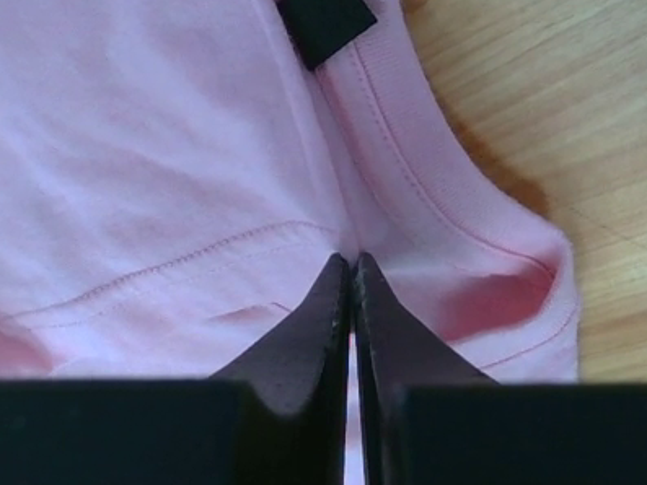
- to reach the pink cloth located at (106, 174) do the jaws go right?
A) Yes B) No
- B)
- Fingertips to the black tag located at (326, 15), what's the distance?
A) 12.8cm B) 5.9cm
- B)
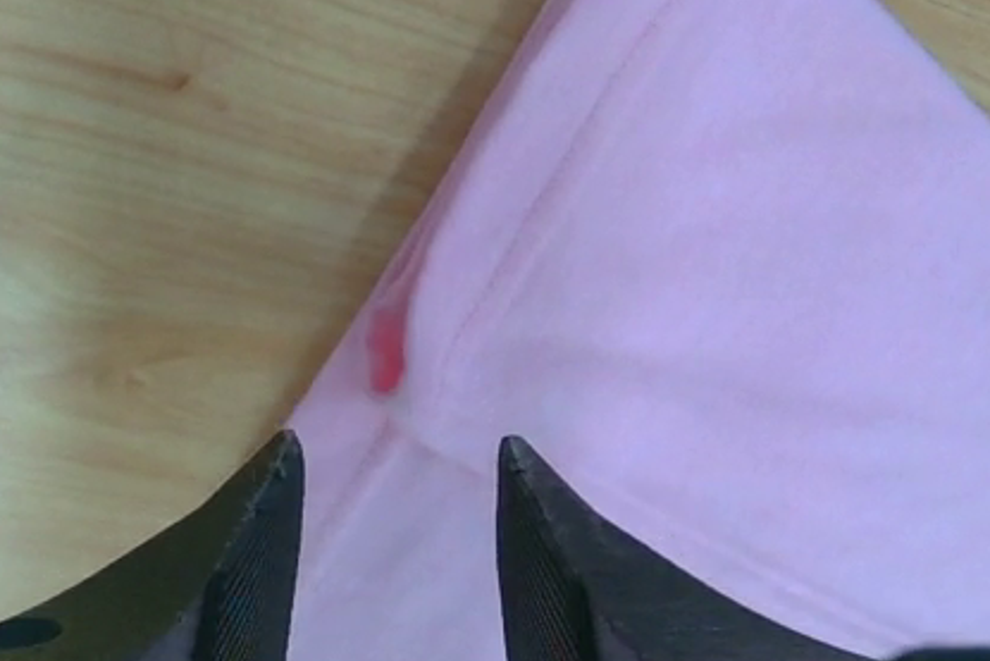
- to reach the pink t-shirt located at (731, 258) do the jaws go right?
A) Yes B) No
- A)
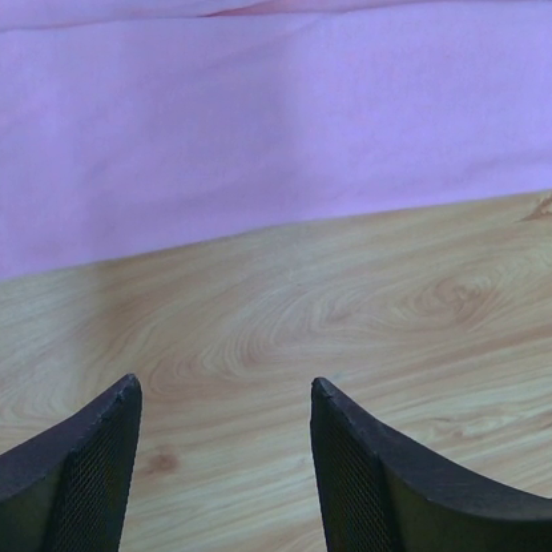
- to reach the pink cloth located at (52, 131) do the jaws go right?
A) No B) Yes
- A)
